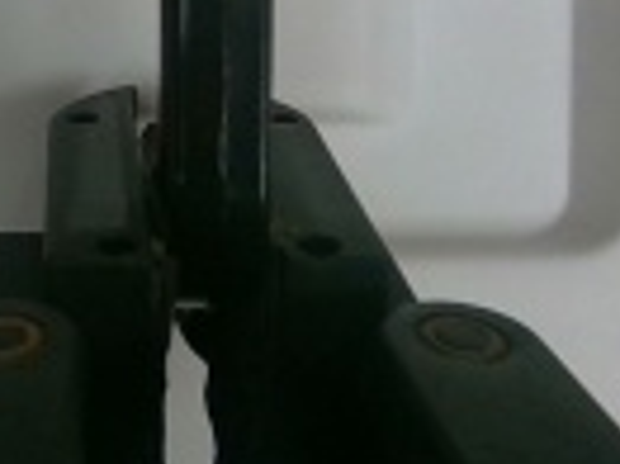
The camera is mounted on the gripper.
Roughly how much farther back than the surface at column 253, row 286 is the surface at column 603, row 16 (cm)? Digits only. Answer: 8.6
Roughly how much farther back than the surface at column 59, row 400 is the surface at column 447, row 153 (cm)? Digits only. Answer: 10.2
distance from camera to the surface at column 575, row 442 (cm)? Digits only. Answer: 7.1
